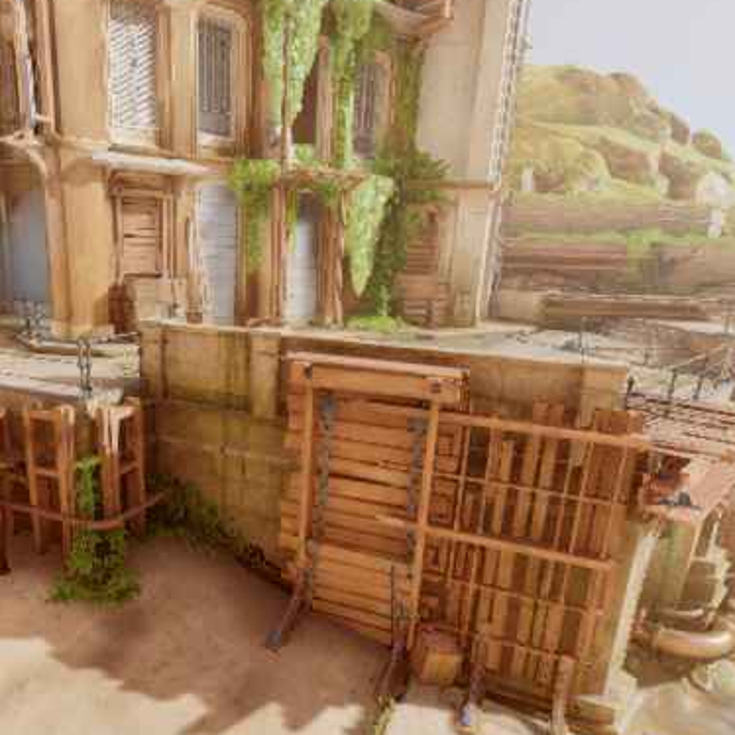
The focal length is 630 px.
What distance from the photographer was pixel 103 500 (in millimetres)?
9994

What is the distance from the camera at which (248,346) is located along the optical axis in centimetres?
1094

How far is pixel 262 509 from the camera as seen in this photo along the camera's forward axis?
11238 mm

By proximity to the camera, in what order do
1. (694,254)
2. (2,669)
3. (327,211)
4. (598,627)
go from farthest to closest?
(694,254)
(327,211)
(598,627)
(2,669)

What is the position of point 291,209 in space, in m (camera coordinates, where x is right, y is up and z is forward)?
(-2.27, 4.41, 18.43)

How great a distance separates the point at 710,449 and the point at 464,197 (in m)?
13.7

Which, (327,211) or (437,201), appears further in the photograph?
(437,201)

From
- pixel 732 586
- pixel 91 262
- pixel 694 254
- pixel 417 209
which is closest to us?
pixel 91 262

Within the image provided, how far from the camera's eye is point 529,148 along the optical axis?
3555cm

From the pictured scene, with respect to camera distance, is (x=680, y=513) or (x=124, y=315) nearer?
(x=680, y=513)

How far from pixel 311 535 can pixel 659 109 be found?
38246 millimetres

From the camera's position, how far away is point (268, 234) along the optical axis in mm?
18036

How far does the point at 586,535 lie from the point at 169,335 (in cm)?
773

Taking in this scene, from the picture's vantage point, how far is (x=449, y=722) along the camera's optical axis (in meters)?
9.10

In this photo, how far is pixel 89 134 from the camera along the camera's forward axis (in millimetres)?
14322

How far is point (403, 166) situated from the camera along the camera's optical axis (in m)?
21.2

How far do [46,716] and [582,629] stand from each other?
7931 mm

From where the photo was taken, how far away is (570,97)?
1514 inches

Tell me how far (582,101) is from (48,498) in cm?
3687

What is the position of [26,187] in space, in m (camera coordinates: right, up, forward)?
(-10.22, 5.33, 18.29)

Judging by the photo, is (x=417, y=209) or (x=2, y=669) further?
(x=417, y=209)

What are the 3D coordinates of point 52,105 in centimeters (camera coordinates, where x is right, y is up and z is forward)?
(-697, 571, 1374)

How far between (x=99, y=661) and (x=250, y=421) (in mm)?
4634
